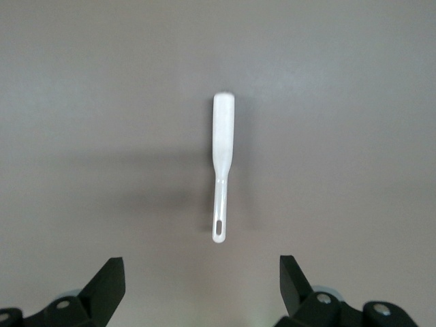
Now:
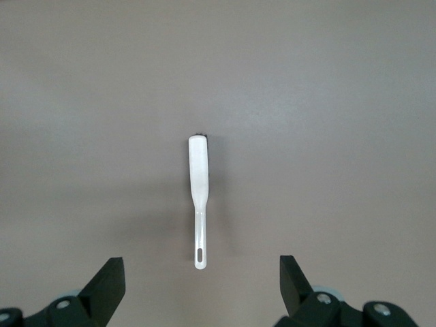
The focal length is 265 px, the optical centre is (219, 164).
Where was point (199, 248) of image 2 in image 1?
[219, 221]
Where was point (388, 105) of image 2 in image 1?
out of view
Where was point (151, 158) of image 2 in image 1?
[169, 117]
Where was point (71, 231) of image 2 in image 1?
[79, 194]
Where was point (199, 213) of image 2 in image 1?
[220, 182]
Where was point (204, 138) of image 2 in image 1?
[232, 96]
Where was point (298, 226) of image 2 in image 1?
[327, 201]
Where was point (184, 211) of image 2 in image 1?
[203, 178]
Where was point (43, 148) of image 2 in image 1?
[49, 100]
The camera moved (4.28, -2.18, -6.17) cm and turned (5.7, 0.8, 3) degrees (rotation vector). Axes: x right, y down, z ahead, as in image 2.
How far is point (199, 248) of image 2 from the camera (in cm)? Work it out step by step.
Same point in image 1: (219, 221)
Lens distortion: small
Without the rotation = (219, 221) rotated by (-5.7, -0.8, -3) degrees = (219, 249)
Disparity in x = 219 − 199 = 20 px
Pixels from centre = 219 − 219 = 0 px
Depth = (focal length × move right − pixels from centre × move ahead) / disparity = (265 × 4.28 − 0 × (-6.17)) / 20 = (1134.2 − 0) / 20 = 1134.2 / 20 = 56.7 cm
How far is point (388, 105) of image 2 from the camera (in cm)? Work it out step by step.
Same point in image 1: out of view, so can't triangulate
Depth by eye ≈ 57.7 cm
